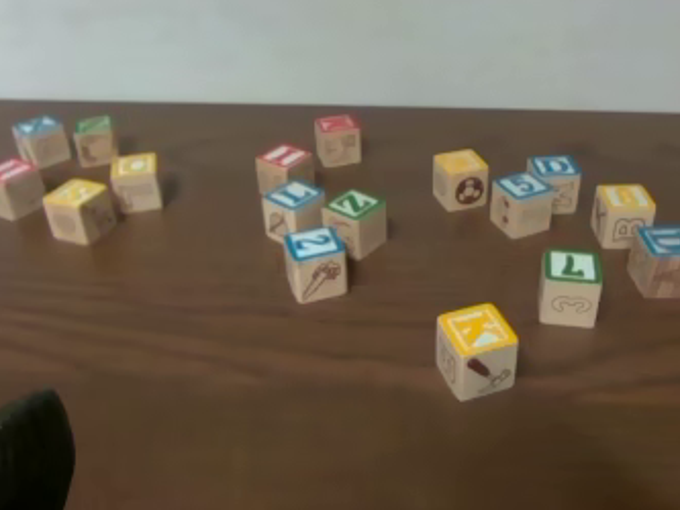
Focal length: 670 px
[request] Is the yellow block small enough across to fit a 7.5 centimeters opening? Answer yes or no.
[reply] yes
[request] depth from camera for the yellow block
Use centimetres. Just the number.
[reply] 30.5
